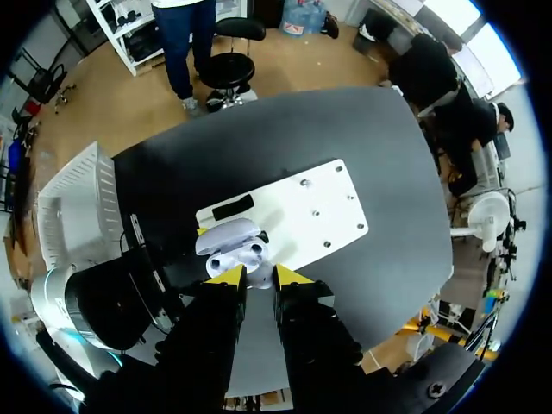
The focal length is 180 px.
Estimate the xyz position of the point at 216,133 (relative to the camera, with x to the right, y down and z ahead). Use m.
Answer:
(-0.096, -0.134, 0.335)

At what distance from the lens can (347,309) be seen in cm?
31.1

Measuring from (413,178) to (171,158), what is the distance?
0.581m

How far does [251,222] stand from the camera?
0.126 metres

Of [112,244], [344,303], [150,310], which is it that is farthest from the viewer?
[344,303]

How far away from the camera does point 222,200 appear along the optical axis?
0.320 meters

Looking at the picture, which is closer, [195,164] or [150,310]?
[150,310]

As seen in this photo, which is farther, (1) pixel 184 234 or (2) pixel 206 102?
(2) pixel 206 102

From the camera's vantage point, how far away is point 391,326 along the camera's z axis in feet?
1.026

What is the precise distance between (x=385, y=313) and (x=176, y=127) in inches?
25.76

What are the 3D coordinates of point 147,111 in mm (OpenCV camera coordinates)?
(-949, -714, 1105)

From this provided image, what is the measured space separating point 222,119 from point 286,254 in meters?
0.289

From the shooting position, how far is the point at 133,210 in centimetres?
30.1

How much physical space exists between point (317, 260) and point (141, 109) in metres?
1.605

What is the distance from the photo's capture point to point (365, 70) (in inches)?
53.07

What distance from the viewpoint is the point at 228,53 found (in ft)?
2.722

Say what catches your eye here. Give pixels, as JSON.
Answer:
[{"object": "box", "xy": [73, 208]}]

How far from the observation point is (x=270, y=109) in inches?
13.79
